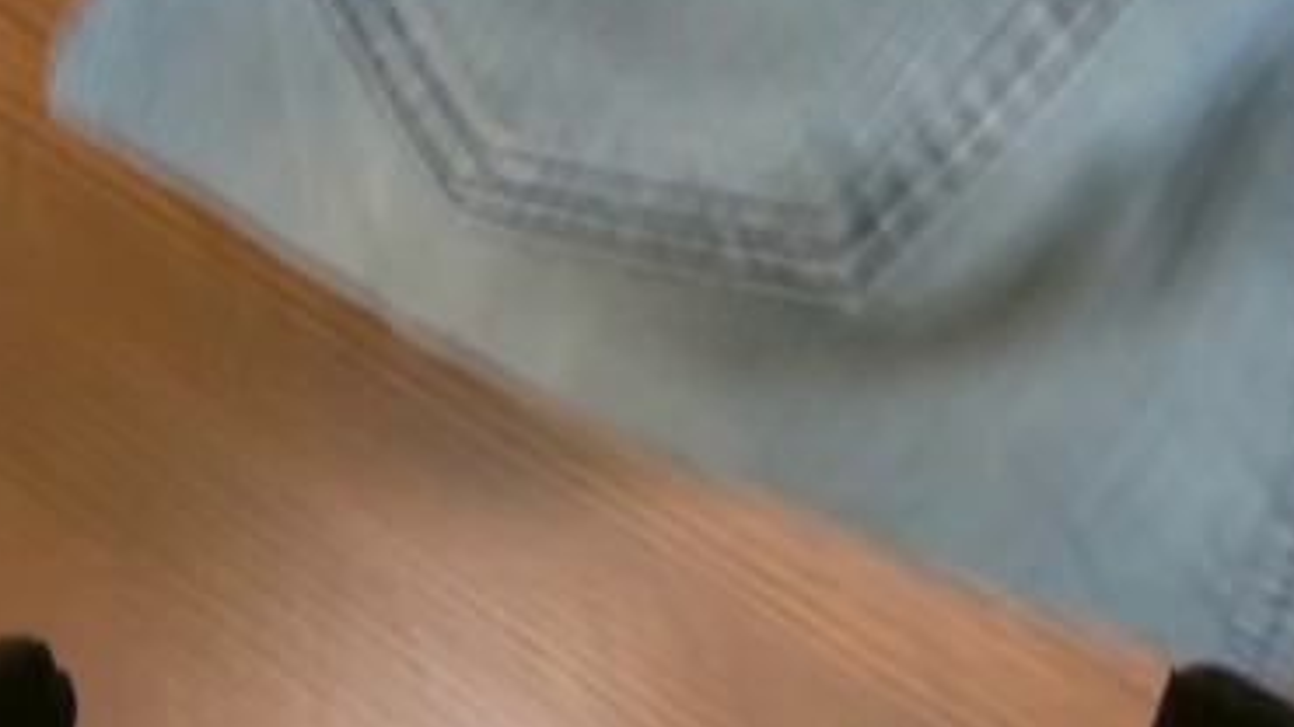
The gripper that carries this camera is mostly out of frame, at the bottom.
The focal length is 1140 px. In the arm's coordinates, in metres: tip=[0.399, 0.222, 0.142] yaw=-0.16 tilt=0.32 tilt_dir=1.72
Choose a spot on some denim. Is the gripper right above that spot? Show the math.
Denim: at (900, 61)
Spot straight below the gripper: (685, 362)
Error right in the image ≈ 0.041 m
Error up in the image ≈ 0.062 m
Image right, in the arm's axes = (cos(yaw), sin(yaw)) = (cos(-0.16), sin(-0.16)) = (0.987, -0.159)
Image up, in the arm's axes = (-sin(yaw), cos(yaw)) = (0.159, 0.987)
Move = error right × image right + error up × image up = 0.041 × (0.987, -0.159) + 0.062 × (0.159, 0.987) = (0.050, 0.055) m
Target = tip + move = (0.399, 0.222) + (0.050, 0.055) = (0.449, 0.277) m
Length of the move = √(0.050² + 0.055²) = 0.074 m
Lined up (within 0.02 m)? 0.074 ≥ 0.02, so no
